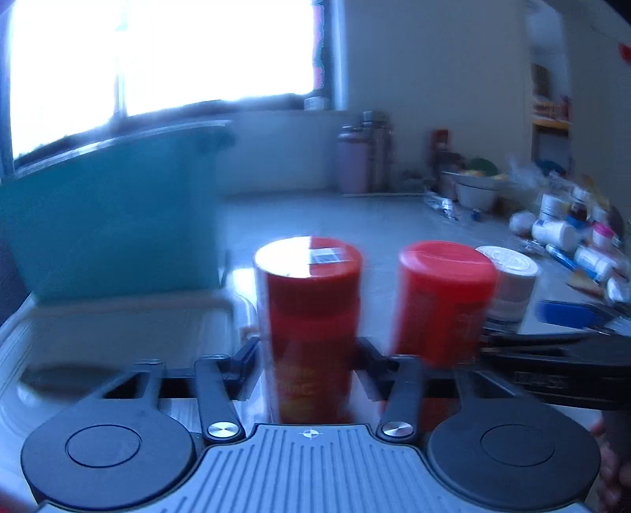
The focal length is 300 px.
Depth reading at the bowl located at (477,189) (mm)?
611mm.
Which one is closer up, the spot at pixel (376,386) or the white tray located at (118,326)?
The spot at pixel (376,386).
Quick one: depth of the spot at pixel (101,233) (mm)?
230mm.
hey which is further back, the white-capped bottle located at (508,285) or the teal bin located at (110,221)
The teal bin.
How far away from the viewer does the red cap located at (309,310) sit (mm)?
105mm.
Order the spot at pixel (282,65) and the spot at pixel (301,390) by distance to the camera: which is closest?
The spot at pixel (301,390).
